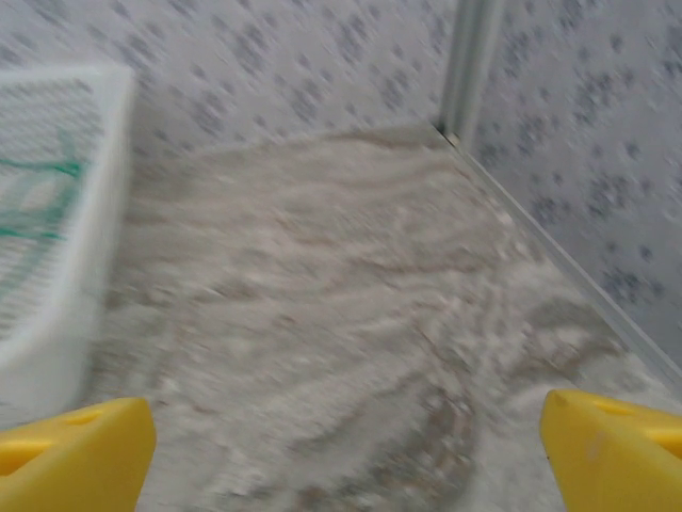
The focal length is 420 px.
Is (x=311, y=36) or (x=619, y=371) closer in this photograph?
(x=619, y=371)

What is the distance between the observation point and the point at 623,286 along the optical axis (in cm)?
36.9

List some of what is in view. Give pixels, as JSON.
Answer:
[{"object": "green strand", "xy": [37, 171]}]

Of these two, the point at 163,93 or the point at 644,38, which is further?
the point at 163,93

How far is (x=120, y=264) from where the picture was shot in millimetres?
349

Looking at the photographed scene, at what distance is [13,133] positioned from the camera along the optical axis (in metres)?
0.402

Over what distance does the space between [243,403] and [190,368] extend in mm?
47

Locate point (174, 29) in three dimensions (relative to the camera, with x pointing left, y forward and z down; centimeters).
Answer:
(16.9, 41.4, -22.8)

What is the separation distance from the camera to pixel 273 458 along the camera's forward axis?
0.238 meters

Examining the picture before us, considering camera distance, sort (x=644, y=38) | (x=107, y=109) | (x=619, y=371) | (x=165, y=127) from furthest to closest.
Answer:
(x=165, y=127) → (x=107, y=109) → (x=644, y=38) → (x=619, y=371)

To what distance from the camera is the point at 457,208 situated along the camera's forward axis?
405mm

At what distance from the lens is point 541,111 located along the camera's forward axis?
42.7 centimetres

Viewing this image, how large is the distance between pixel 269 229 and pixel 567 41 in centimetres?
32.4

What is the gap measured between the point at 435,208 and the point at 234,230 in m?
0.192

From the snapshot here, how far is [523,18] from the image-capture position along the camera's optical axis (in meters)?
0.424

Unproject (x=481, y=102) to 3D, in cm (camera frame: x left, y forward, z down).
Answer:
(-17.6, 52.4, -19.4)

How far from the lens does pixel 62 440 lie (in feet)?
0.235

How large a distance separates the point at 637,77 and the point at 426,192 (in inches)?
7.58
